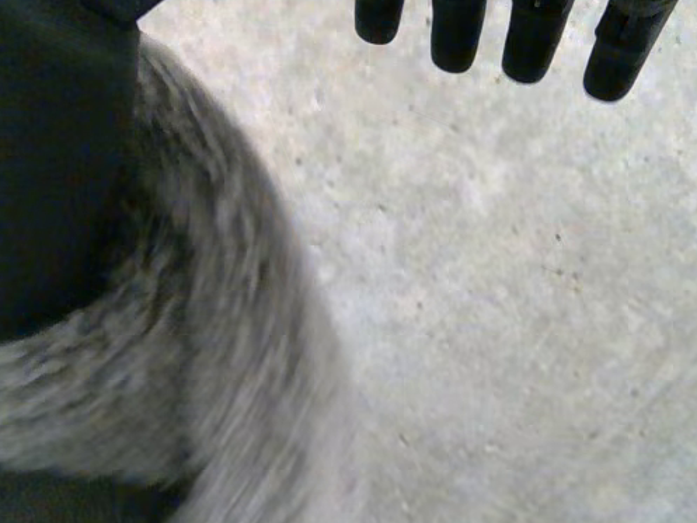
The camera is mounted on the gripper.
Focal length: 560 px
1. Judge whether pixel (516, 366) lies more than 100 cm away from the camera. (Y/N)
N
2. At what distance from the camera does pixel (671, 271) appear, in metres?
The depth is 0.597 m.
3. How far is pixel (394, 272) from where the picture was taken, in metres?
Close to 0.548 m.
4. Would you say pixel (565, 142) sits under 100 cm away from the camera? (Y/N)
Y
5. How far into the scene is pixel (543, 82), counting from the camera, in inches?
Pixel (543, 82) sits about 19.7 in away.
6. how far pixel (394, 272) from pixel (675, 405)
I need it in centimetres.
About 41.3 cm apart.
